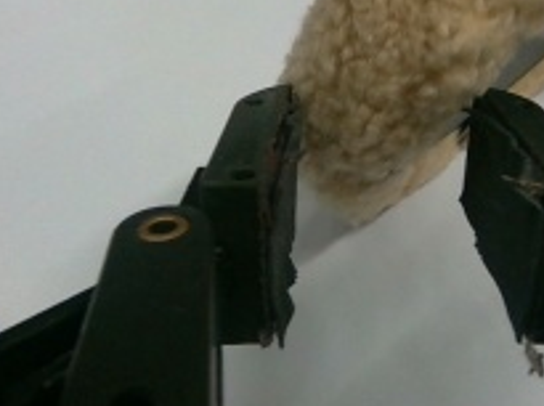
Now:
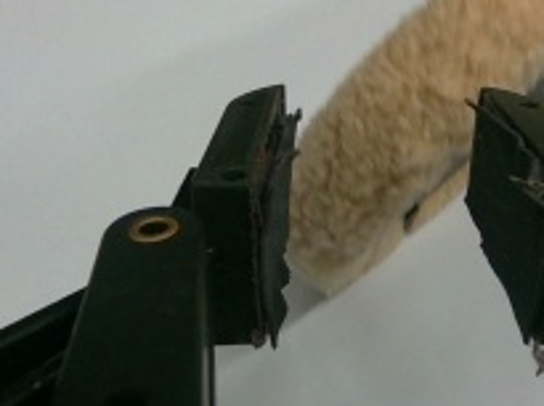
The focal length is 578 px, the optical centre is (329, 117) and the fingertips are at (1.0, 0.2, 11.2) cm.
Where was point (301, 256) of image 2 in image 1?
[311, 184]
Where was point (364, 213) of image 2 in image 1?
[388, 123]
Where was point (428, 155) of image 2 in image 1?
[481, 37]
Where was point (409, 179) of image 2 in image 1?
[452, 73]
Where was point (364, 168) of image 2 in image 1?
[387, 57]
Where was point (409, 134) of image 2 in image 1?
[450, 7]
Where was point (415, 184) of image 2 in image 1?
[461, 80]
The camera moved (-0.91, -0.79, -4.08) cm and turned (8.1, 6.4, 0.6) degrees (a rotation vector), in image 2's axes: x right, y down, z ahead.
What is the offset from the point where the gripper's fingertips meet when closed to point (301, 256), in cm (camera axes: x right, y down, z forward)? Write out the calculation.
In image 1: (311, 184)
Lens distortion: small
Corrected for the turn = (311, 184) rotated by (-8.1, -6.4, -0.6) degrees = (246, 270)
Shift in x = 246 − 301 = -55 px
Pixels from centre = 246 − 329 = -83 px
Depth = (focal length × move right − pixels from centre × move ahead) / shift = (578 × (-0.91) − (-83) × (-4.08)) / (-55) = (-525.98 − 338.64) / (-55) = -864.62 / (-55) = 15.7 cm
Right of the camera = (x − centre x) × depth / focal length = (301 − 329) × 15.7 / 578 = -0.8 cm
Down from the camera = (y − centre y) × depth / focal length = (256 − 117) × 15.7 / 578 = 3.8 cm
From the fingertips = (right, down, depth) − fingertips = (-0.8, 3.8, 15.7) − (1.0, 0.2, 11.2) = (-1.8, 3.6, 4.5) cm
If I closed now, would that point be between the fingertips? no
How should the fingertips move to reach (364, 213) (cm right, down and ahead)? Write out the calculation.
In image 1: (388, 123)
Lens distortion: small
Corrected for the turn = (388, 123) rotated by (-8.1, -6.4, -0.6) degrees = (324, 205)
Shift in x = 324 − 364 = -40 px
Pixels from centre = 324 − 329 = -5 px
Depth = (focal length × move right − pixels from centre × move ahead) / shift = (578 × (-0.91) − (-5) × (-4.08)) / (-40) = (-525.98 − 20.4) / (-40) = -546.38 / (-40) = 13.7 cm
Right of the camera = (x − centre x) × depth / focal length = (364 − 329) × 13.7 / 578 = 0.8 cm
Down from the camera = (y − centre y) × depth / focal length = (213 − 117) × 13.7 / 578 = 2.3 cm
From the fingertips = (right, down, depth) − fingertips = (0.8, 2.3, 13.7) − (1.0, 0.2, 11.2) = (-0.2, 2.1, 2.5) cm
If I closed now, would that point be between the fingertips? no
